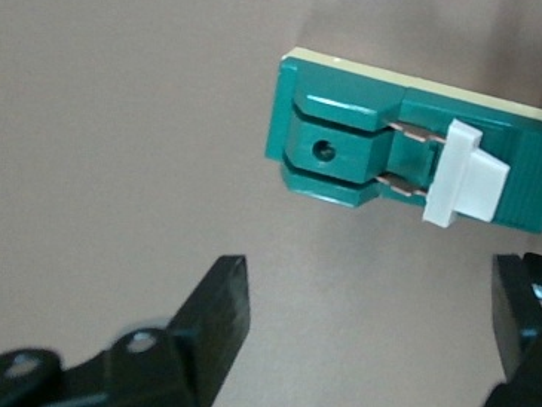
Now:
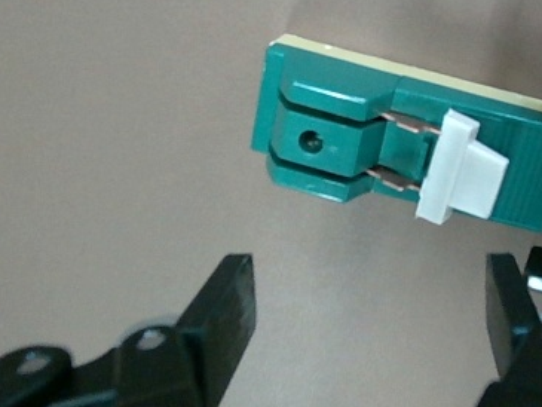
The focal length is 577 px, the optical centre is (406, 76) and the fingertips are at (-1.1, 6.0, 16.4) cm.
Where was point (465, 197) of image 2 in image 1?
[469, 201]
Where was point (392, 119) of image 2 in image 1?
[400, 129]
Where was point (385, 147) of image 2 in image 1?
[393, 155]
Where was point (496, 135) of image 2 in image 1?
[498, 143]
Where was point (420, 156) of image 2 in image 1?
[427, 163]
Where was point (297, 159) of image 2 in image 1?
[311, 167]
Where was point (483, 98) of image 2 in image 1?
[484, 108]
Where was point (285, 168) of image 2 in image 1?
[300, 176]
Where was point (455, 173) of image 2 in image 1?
[459, 179]
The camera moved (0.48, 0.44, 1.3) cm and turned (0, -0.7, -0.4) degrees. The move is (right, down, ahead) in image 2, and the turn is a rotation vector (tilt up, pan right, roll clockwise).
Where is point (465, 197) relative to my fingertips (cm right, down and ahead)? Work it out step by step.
Match in image 1: (469, 201)
Lens distortion: small
Without the rotation = (469, 201) rotated by (0, 0.7, 0.4) degrees = (475, 202)
Disparity in x = 475 − 465 = 10 px
Pixels from centre = 475 − 406 = 69 px
Depth = (focal length × move right − pixels from centre × move ahead) ÷ disparity = (577 × 0.48 − 69 × 1.3) ÷ 10 = (276.96 − 89.7) ÷ 10 = 187.26 ÷ 10 = 18.7 cm
Right of the camera = (x − centre x) × depth ÷ focal length = (465 − 406) × 18.7 ÷ 577 = 1.9 cm
Down from the camera = (y − centre y) × depth ÷ focal length = (197 − 76) × 18.7 ÷ 577 = 3.9 cm
From the fingertips = (right, down, depth) − fingertips = (1.9, 3.9, 18.7) − (-1.1, 6.0, 16.4) = (3.0, -2.1, 2.3) cm
Between the fingers? no
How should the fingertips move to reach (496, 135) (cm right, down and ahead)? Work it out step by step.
Match in image 1: (498, 143)
Lens distortion: small
Without the rotation = (498, 143) rotated by (0, 0.7, 0.4) degrees = (505, 144)
Disparity in x = 505 − 496 = 9 px, too small to triangulate
Depth ≈ 20.2 cm
Right of the camera = (x − centre x) × depth ÷ focal length = (496 − 406) × 20.2 ÷ 577 = 3.2 cm
Down from the camera = (y − centre y) × depth ÷ focal length = (135 − 76) × 20.2 ÷ 577 = 2.1 cm
From the fingertips = (right, down, depth) − fingertips = (3.2, 2.1, 20.2) − (-1.1, 6.0, 16.4) = (4.3, -3.9, 3.8) cm
Between the fingers? no
